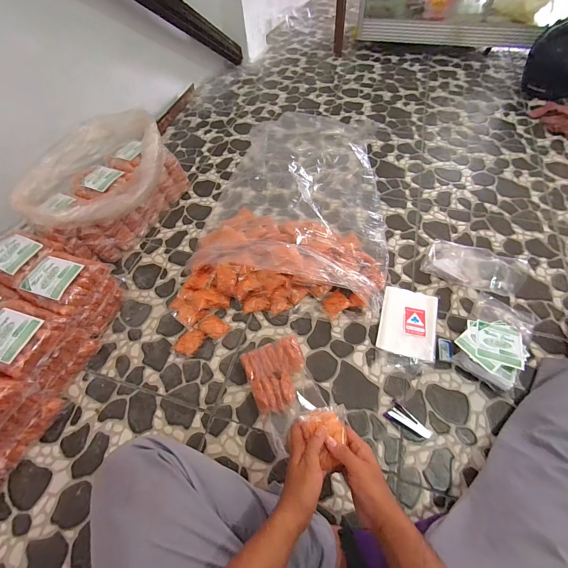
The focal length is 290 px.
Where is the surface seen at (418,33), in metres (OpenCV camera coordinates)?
(0.727, -1.354, 1.594)

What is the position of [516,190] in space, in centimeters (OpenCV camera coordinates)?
(79.0, -31.7, 100.0)

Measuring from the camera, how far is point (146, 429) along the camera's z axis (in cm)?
64.3

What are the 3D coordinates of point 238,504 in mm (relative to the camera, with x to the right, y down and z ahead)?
(-76, 364, 486)

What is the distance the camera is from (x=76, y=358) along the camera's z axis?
68.6cm

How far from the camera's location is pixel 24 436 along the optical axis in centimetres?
59.7

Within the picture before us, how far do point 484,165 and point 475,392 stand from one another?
32.99 inches

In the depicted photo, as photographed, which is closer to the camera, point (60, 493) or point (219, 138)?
point (60, 493)

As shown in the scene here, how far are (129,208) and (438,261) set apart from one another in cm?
88.0

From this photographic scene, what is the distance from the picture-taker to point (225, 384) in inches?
27.35

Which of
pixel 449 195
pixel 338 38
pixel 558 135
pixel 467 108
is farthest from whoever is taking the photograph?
pixel 338 38

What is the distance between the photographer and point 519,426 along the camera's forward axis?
23.30 inches

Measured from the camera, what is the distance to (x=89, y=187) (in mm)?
797

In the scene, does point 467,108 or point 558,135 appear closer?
point 558,135

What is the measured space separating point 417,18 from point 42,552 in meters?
2.35

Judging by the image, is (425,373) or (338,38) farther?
(338,38)

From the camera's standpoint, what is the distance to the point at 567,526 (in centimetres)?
41.9

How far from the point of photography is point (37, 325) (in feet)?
1.93

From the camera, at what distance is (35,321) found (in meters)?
0.59

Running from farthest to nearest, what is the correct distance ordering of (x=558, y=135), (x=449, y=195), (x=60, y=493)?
(x=558, y=135) → (x=449, y=195) → (x=60, y=493)

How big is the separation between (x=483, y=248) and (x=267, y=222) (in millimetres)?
638

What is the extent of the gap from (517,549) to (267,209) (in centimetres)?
94.0

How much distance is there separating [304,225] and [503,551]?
2.528 feet
